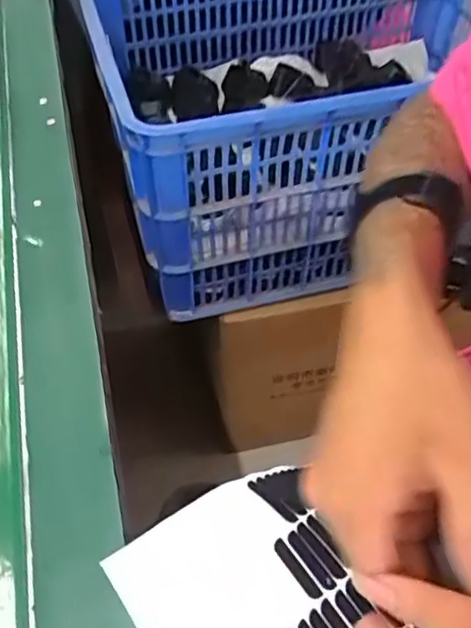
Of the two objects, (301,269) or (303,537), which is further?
(301,269)

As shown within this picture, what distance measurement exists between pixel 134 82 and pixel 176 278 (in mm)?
313

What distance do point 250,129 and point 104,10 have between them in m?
0.403

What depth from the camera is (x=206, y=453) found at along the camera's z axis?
109.6 centimetres

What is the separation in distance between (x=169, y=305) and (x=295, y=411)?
349mm

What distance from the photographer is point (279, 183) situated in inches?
27.94

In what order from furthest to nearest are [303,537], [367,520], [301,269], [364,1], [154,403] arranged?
[154,403]
[364,1]
[301,269]
[303,537]
[367,520]

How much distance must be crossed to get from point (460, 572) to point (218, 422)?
0.895 meters

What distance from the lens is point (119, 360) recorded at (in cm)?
103.7

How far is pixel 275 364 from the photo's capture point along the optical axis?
0.933 metres

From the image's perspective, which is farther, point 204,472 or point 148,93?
point 204,472

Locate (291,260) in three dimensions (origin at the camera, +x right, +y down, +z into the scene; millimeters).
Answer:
(72, -68, 815)

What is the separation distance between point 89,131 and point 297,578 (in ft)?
2.916

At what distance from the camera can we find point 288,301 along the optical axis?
85.1 cm

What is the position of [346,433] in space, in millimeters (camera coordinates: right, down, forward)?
(48, 52, 262)

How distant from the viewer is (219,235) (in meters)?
0.749

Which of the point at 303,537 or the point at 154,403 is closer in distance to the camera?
the point at 303,537

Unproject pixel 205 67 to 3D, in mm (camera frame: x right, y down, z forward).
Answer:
(-46, -370, 962)

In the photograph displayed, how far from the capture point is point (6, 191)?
522 mm

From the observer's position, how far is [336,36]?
97.9cm

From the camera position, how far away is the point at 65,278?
483mm

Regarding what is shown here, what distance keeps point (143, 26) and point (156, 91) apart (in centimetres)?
8.4

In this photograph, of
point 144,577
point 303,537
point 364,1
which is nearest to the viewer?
point 144,577
